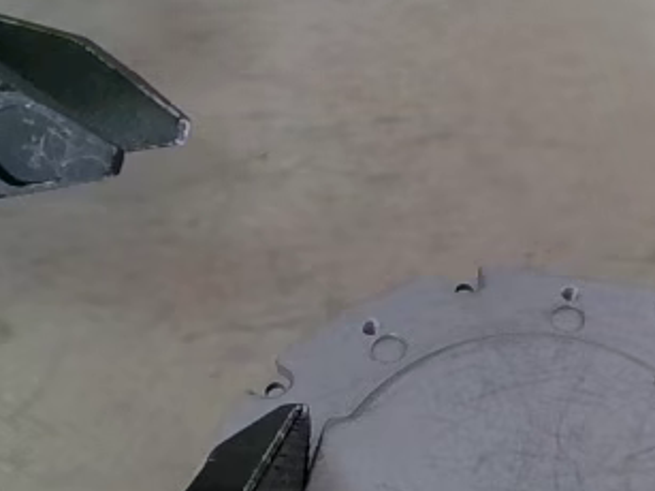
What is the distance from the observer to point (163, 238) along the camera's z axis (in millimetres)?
160

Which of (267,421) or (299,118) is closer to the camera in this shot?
(267,421)

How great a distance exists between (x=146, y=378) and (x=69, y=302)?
0.077 ft

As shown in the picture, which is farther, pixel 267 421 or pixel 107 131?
pixel 107 131

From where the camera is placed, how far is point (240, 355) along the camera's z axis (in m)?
0.140

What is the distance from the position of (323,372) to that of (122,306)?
52 millimetres

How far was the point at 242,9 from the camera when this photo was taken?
207mm

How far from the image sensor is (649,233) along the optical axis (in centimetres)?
14.0

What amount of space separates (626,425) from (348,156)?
8.6cm

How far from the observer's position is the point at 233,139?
0.176 metres

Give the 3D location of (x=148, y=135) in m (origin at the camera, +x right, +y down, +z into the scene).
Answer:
(-0.031, -0.019, 0.154)

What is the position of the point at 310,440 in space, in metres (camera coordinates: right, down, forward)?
(-0.002, 0.025, 0.105)

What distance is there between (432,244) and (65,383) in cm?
6.6

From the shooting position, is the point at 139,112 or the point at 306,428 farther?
the point at 139,112

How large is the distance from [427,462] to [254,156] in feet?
0.291

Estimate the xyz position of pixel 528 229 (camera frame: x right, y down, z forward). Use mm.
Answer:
(36, -3, 147)

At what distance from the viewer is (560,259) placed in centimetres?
14.1

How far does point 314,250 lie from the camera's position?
0.501ft

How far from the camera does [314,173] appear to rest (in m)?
0.165

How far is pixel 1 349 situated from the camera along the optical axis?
14.8cm
